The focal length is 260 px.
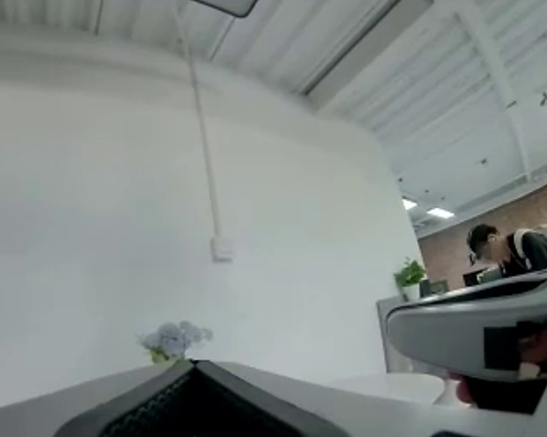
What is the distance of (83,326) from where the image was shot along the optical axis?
2.054 ft

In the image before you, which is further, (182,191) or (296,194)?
(296,194)

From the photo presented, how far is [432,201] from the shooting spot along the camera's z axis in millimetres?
5656

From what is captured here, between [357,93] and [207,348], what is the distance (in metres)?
2.303

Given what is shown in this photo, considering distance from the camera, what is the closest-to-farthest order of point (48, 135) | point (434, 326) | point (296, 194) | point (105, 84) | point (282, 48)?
1. point (434, 326)
2. point (48, 135)
3. point (105, 84)
4. point (296, 194)
5. point (282, 48)

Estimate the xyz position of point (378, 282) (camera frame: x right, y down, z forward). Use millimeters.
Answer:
(676, 395, 1687)

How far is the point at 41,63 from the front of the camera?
83.3 cm

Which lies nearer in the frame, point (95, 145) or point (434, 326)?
point (434, 326)

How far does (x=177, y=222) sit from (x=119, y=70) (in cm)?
89.9

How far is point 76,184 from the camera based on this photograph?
2.526 feet

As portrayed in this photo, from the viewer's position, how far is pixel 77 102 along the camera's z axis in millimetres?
891

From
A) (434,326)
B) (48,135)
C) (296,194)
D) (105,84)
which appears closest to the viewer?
(434,326)

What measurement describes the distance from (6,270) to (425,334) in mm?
966

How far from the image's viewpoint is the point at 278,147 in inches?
62.61

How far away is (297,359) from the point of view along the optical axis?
1084 mm

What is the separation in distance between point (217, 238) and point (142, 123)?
0.637 meters

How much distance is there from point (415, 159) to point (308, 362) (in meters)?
3.471

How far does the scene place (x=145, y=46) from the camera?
129.8 centimetres

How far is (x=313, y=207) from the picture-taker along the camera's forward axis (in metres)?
1.554

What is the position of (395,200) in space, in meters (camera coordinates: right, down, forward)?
(1.096, -0.164, 2.390)

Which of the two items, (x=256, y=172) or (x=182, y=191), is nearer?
(x=182, y=191)

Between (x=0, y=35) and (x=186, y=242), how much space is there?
1494 mm

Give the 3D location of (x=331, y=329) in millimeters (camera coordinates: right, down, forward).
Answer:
(299, 536, 1271)
